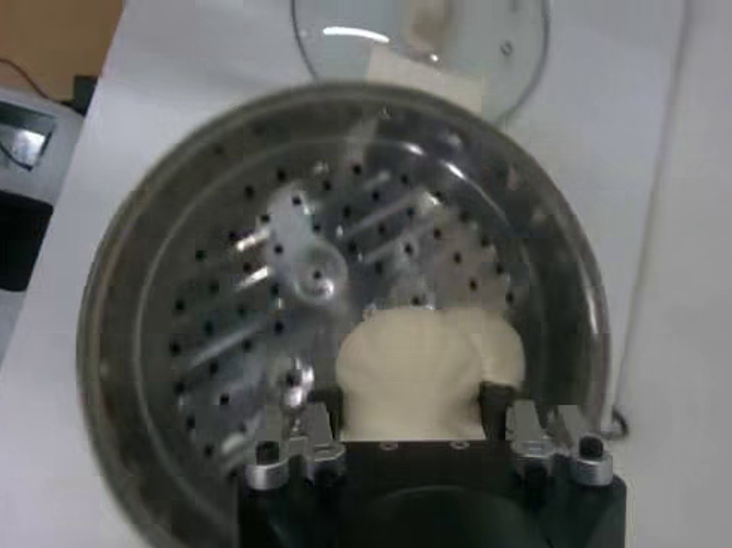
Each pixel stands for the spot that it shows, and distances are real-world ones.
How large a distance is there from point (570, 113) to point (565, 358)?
34.5 cm

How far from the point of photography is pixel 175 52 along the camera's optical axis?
1.646 ft

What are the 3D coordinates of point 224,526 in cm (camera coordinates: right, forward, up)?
(-8.9, 30.8, -15.9)

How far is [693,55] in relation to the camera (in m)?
0.56

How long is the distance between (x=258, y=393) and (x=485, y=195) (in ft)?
0.68

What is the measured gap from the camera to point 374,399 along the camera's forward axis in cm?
21.2

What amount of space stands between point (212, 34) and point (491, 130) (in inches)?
13.79

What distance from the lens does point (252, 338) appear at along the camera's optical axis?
0.33 metres

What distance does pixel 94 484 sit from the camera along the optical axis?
450mm

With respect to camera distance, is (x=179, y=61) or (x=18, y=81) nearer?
(x=179, y=61)

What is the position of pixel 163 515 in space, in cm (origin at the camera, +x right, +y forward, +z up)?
(-10.8, 26.3, -12.9)

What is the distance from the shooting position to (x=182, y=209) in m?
0.33

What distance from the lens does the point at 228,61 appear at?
0.51m

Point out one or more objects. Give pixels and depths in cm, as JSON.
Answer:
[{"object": "perforated tray", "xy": [284, 285], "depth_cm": 33.9}, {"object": "steamed baozi", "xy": [427, 373], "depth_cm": 21.5}]

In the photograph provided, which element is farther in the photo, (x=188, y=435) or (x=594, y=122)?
(x=594, y=122)

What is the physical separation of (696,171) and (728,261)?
0.354ft

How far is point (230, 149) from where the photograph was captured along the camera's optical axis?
0.985ft

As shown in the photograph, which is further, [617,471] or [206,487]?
[617,471]
